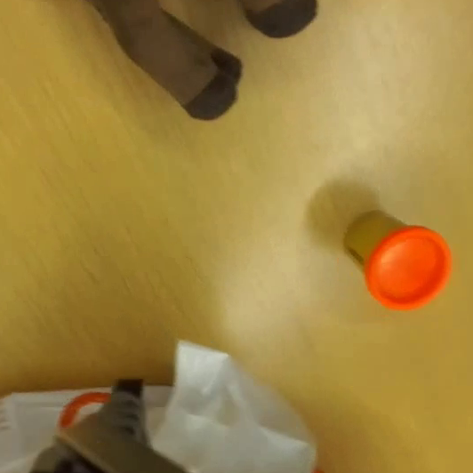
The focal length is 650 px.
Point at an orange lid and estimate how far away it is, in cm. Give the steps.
Position in the image: (409, 268)
Opposite edges: (377, 299), (440, 236)
Size in the image = sqrt((440 - 377)^2 + (299 - 236)^2) = 89 px
Physical size ≈ 5.0 cm
Depth = focal length * physical size / size in the image = 650 * 5.0 / 89 = 36.5 cm
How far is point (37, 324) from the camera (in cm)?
40.9
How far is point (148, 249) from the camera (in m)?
0.401
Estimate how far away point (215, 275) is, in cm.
41.6
